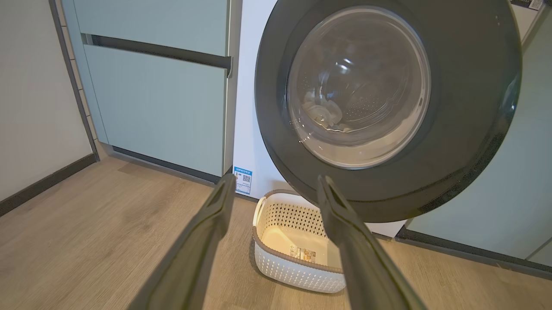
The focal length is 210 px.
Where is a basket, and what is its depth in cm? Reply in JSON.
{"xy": [298, 259], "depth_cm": 47.3}
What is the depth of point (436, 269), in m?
0.69
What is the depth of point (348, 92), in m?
0.56
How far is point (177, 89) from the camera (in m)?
0.66
